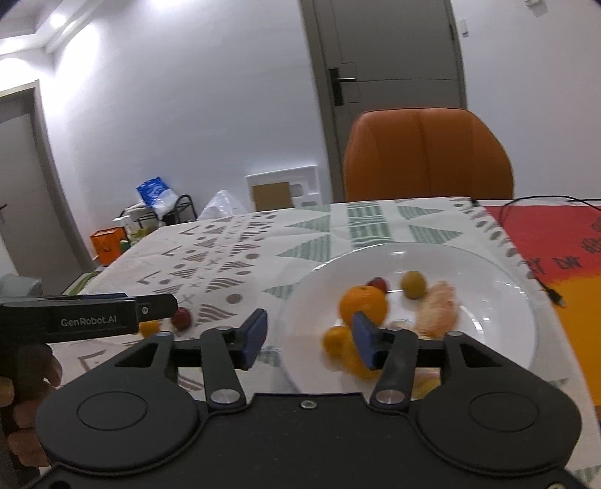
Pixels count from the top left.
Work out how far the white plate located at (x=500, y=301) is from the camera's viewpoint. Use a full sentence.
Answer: The range from the camera to the white plate located at (x=500, y=301) is 20.2 centimeters.
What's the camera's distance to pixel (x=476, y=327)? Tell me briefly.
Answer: The depth of pixel (x=476, y=327) is 20.6 centimeters.
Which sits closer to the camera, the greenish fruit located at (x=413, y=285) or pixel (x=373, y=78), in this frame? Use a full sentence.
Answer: Between the greenish fruit located at (x=413, y=285) and pixel (x=373, y=78), the one more in the foreground is the greenish fruit located at (x=413, y=285).
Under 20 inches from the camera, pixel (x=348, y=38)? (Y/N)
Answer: N.
